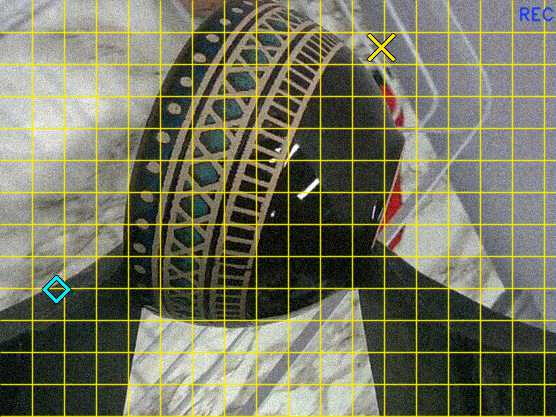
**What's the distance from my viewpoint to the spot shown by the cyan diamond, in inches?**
4.0 in

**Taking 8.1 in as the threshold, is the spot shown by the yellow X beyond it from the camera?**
yes

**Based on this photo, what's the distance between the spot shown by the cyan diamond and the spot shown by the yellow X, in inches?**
14.1 in

